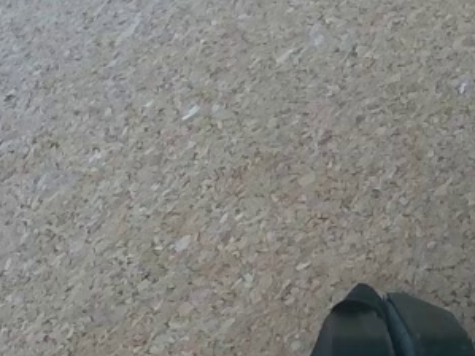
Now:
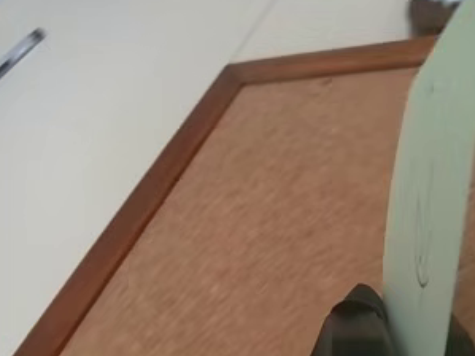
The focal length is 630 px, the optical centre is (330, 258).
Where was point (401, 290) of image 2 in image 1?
moved
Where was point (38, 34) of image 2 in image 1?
out of view
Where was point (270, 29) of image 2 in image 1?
out of view
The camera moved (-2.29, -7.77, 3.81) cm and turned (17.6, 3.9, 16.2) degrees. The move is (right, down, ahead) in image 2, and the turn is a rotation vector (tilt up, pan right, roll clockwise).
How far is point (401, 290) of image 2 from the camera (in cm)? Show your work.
In image 1: it moved, so can't triangulate
Depth ~ 9.2 cm
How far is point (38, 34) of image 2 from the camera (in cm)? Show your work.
In image 1: out of view, so can't triangulate
Depth ~ 50.2 cm
